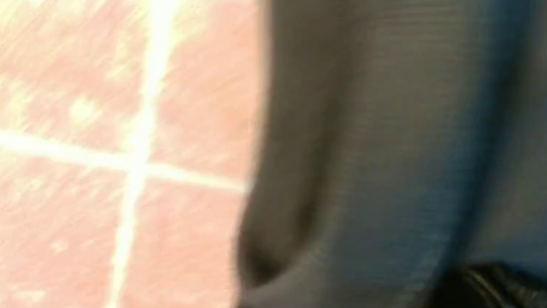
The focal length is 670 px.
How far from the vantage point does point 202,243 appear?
0.13 m

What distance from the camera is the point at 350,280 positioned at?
0.368 feet

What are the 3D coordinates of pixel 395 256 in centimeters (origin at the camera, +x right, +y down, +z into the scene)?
(2.0, 1.7, 11.3)

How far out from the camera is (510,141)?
4.84 inches

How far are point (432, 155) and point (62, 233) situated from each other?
72 mm

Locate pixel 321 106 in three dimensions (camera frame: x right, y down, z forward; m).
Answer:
(0.009, -0.009, 0.122)

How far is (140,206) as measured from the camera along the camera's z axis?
0.426ft

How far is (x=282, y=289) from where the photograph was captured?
118 mm

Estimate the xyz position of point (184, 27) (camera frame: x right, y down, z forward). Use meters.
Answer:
(-0.016, -0.023, 0.122)

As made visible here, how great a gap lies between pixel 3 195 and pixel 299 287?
6.0 cm

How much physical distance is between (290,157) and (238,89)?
0.02 metres

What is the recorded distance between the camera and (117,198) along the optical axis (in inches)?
5.07

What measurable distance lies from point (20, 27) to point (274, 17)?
0.152 feet

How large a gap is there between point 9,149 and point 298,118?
0.181 ft

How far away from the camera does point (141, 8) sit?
12.1 cm

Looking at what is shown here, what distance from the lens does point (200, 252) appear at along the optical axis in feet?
0.44

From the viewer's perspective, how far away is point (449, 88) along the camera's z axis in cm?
11.6

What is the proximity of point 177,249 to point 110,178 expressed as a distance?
2.0 cm
